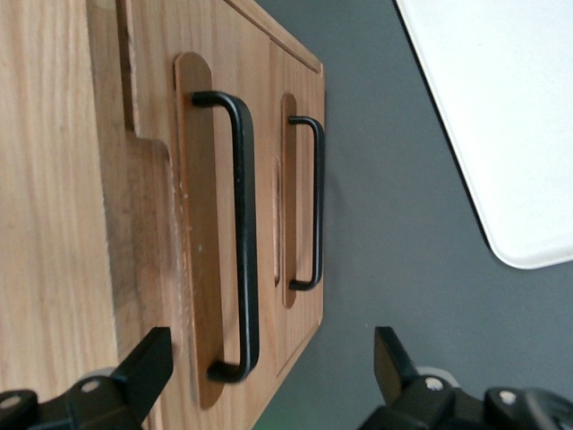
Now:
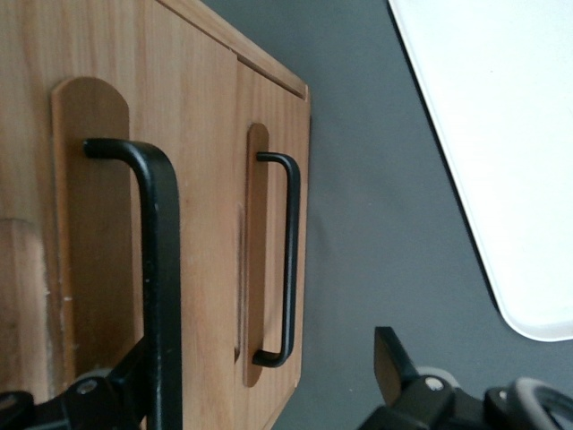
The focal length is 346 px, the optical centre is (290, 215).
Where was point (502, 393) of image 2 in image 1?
on the gripper
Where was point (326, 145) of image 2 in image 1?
[340, 115]
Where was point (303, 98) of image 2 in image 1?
[319, 73]
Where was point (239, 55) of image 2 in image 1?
[274, 38]
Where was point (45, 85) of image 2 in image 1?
[170, 57]
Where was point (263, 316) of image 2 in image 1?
[295, 252]
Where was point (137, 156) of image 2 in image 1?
[228, 100]
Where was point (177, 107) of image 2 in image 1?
[236, 76]
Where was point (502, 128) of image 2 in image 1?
[489, 91]
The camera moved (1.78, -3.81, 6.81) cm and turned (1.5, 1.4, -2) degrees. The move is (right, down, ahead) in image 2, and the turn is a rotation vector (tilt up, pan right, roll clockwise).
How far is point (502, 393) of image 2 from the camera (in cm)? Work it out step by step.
Match in image 1: it moves with the camera, so can't triangulate
Estimated depth ≈ 9.0 cm
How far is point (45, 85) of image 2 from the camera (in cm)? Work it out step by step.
Match in image 1: (170, 57)
Lens distortion: small
Corrected for the turn = (170, 57) rotated by (-1.5, -1.4, 2) degrees = (167, 62)
Disparity in x = 167 - 45 = 122 px
Pixels from centre = 167 - 290 = -123 px
Depth = (focal length × move right - pixels from centre × move ahead) / disparity = (346 × 1.78 - (-123) × 6.81) / 122 = (615.88 - (-837.63)) / 122 = 1453.51 / 122 = 11.9 cm
